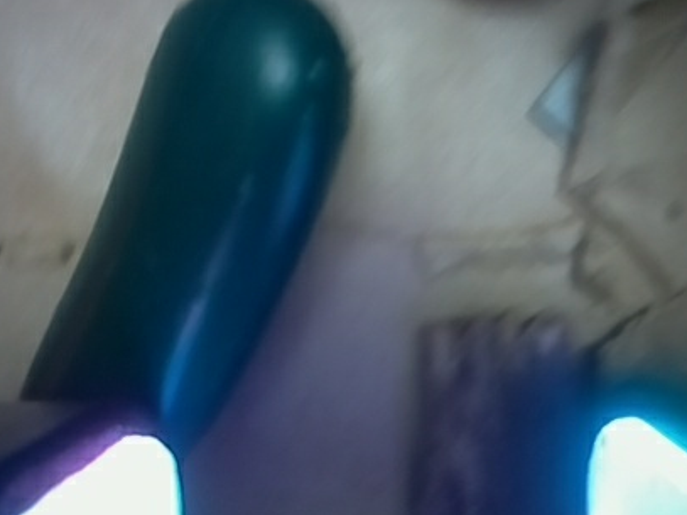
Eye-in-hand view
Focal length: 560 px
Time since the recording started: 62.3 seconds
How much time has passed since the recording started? 62.3 seconds
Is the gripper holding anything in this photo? It doesn't appear to be holding anything, as its fingertips are apart with nothing clearly clamped between them.
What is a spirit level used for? It is used to check whether a surface is perfectly horizontal or vertical.
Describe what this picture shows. A blurry close-up shows a long, glossy dark green object with a rounded end on a pale surface, with two brightly glowing shapes at the bottom corners and a dark purplish striped patch at the lower right.
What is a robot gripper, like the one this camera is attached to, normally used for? It is used for picking up, holding and moving things.
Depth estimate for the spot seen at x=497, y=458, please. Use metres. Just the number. 0.09
